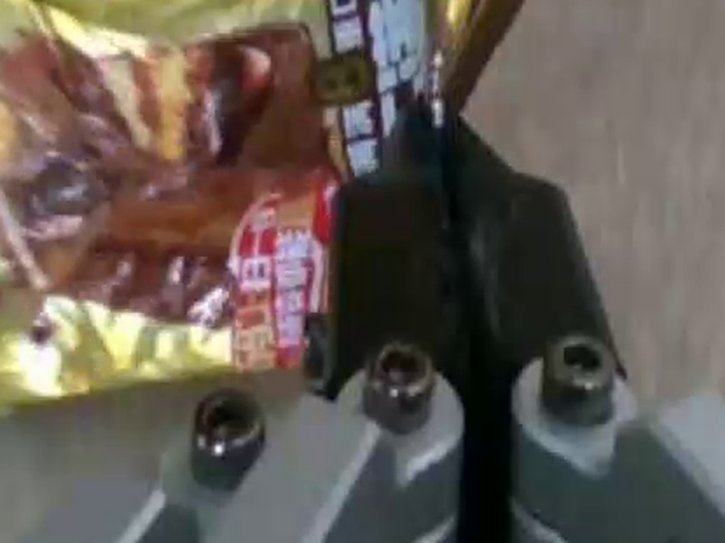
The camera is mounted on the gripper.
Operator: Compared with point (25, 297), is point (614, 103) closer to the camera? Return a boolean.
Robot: False
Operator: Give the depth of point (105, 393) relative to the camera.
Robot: 18.2cm.
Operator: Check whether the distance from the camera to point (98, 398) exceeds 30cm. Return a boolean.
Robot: False
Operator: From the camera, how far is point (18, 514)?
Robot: 17.1cm.
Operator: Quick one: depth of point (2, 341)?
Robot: 17.0cm.
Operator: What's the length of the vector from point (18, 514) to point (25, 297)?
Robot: 3.2cm.
